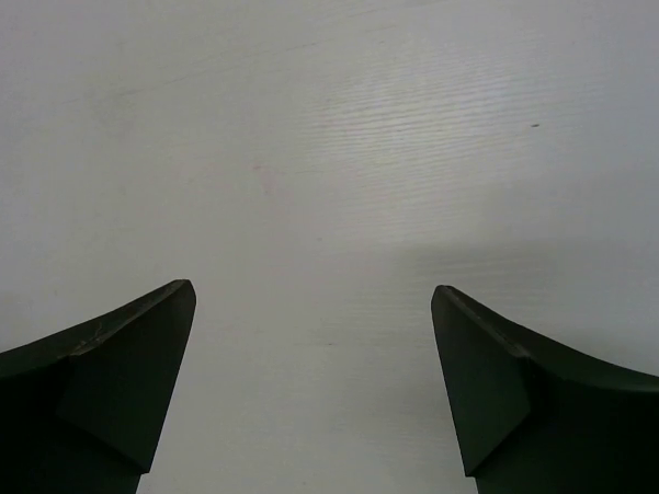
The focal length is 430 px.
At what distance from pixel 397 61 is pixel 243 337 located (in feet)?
0.802

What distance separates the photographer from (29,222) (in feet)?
1.472

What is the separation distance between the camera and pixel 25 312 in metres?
0.458

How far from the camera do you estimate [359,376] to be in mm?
322

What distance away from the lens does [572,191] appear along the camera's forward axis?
264mm

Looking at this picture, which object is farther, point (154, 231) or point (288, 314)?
point (154, 231)

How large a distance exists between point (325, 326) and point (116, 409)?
23.8 cm

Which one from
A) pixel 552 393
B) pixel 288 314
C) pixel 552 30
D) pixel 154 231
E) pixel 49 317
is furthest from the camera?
pixel 49 317

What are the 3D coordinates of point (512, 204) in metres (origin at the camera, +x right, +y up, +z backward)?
(0.119, 0.028, -0.277)

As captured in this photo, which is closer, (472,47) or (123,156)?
(472,47)

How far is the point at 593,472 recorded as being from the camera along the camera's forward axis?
0.209ft

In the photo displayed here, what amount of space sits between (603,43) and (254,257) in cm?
27.7

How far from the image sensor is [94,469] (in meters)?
0.089

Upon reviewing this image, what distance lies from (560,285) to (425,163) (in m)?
0.117

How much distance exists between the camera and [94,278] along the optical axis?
0.417m

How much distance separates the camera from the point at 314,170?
1.072 feet

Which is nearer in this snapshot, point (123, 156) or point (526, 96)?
point (526, 96)

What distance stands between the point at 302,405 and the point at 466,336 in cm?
25.7

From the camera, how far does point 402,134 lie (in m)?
0.301

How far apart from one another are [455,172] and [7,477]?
27.4cm

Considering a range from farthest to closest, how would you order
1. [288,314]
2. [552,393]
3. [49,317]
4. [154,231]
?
[49,317]
[154,231]
[288,314]
[552,393]

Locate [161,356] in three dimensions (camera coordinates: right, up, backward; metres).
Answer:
(-0.049, -0.032, -0.124)

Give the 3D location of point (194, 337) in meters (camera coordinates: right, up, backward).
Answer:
(-0.119, -0.080, -0.376)
